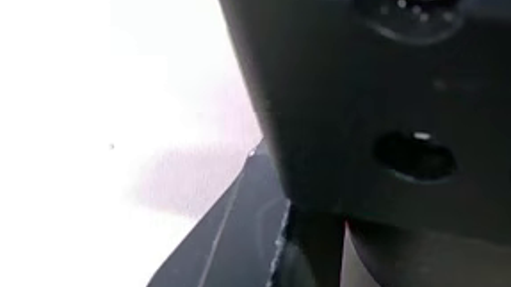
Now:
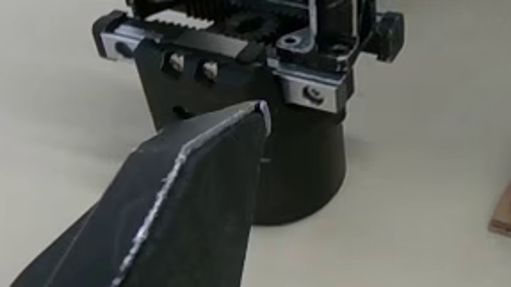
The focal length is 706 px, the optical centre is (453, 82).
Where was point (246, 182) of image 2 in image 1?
on the gripper
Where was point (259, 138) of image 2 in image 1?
on the gripper
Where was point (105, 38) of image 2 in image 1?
out of view
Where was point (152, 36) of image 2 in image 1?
out of view
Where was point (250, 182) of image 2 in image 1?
on the gripper
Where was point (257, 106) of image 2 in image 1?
on the gripper
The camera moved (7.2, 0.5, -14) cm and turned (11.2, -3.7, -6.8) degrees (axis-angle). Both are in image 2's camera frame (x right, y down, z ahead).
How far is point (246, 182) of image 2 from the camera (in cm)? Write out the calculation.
In image 1: it moves with the camera, so can't triangulate
Estimated depth ≈ 9.5 cm
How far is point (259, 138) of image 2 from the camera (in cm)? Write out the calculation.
In image 1: it moves with the camera, so can't triangulate
Estimated depth ≈ 10.2 cm
